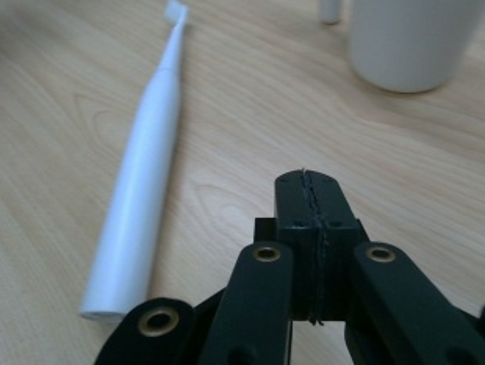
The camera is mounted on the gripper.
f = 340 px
**How wide does the hand have to open to take the toothbrush?**
about 24 mm

**Estimate depth: the toothbrush.**
about 166 mm

